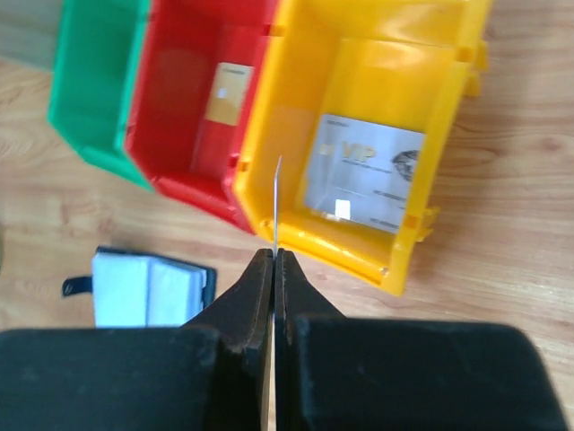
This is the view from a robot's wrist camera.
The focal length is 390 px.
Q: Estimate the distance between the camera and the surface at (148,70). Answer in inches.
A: Approximately 11.7 inches.
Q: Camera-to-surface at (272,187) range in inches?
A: 11.0 inches from the camera.
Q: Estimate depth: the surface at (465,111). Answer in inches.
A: That's 10.4 inches.
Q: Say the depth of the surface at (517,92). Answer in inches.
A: It's roughly 9.8 inches from the lens.
